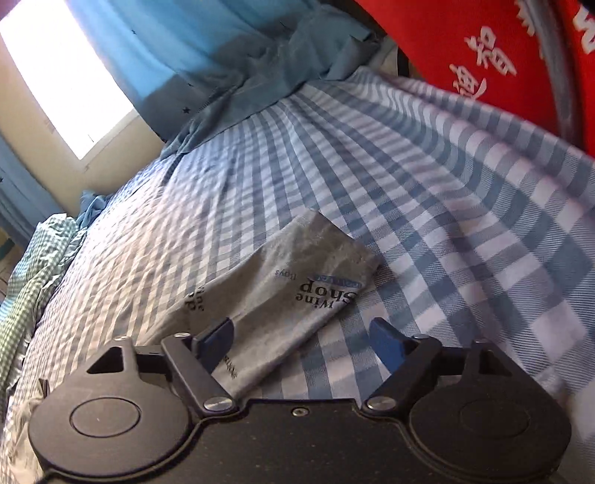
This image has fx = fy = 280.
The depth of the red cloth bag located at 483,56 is 14.6 cm.
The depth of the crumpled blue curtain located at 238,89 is 85.8 cm.
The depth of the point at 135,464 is 3.4 cm.
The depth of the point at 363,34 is 54.2 cm.
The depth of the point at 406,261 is 17.7 cm.
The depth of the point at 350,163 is 29.4 cm.
